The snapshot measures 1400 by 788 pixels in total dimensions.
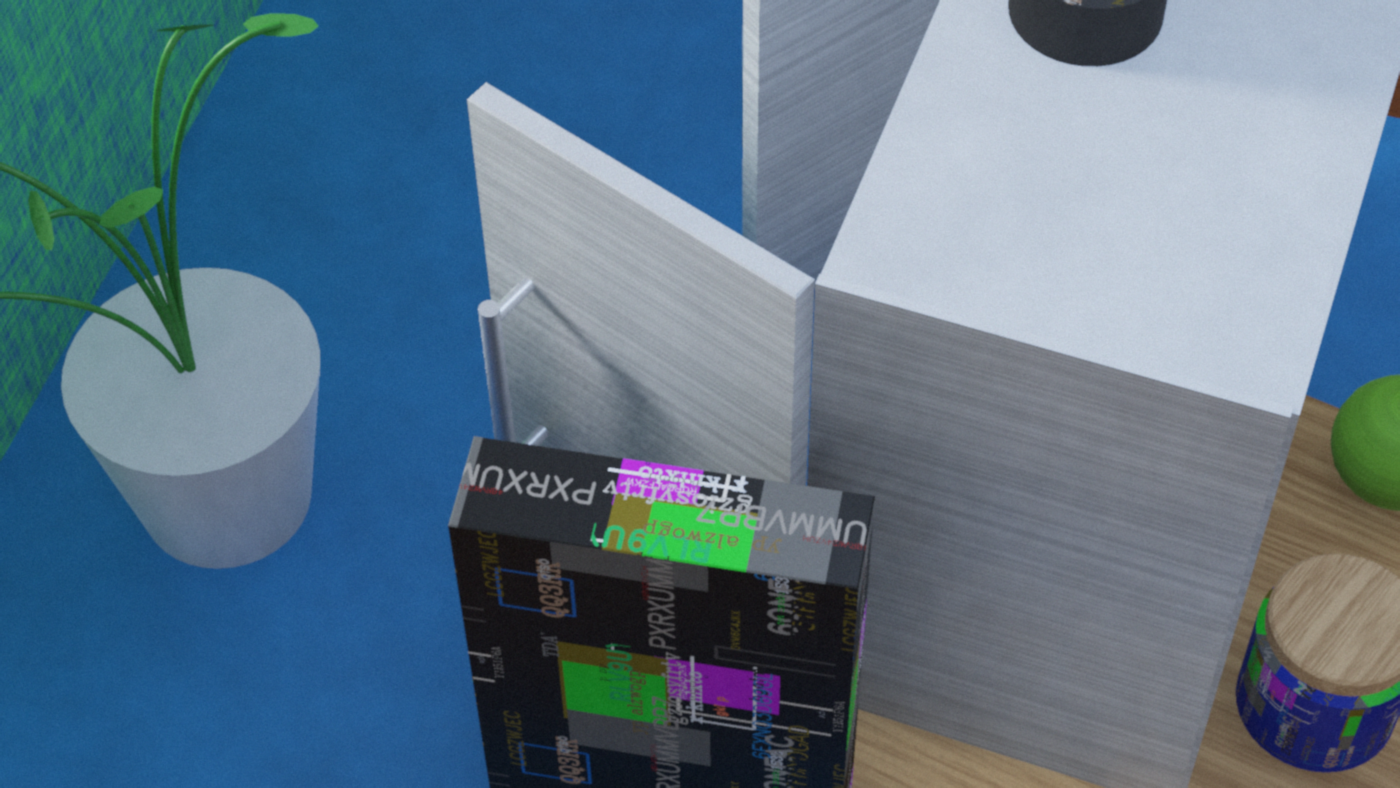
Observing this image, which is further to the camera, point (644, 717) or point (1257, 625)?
point (1257, 625)

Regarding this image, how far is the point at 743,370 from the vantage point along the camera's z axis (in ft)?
4.164

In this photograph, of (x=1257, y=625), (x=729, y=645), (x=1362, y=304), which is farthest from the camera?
(x=1362, y=304)

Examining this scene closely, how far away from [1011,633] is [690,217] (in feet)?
0.994

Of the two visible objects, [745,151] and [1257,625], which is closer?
[1257,625]

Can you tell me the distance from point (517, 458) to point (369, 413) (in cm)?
38.7

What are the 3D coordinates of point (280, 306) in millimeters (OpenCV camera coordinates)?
(-237, -50, 1501)

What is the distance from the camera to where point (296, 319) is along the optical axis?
4.906 feet

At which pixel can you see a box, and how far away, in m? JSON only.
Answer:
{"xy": [658, 622], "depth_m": 1.261}

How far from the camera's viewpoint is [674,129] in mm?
1747

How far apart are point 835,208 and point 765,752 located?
1.315 ft

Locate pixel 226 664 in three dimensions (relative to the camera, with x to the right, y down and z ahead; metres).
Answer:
(-0.270, 0.154, 1.513)

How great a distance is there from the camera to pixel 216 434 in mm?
1449

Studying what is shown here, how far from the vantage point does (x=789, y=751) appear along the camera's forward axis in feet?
4.397

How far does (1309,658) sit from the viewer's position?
4.579ft

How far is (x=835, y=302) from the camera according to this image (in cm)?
120.3

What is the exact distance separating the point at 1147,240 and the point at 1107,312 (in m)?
0.047

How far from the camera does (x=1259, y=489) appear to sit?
1200 millimetres
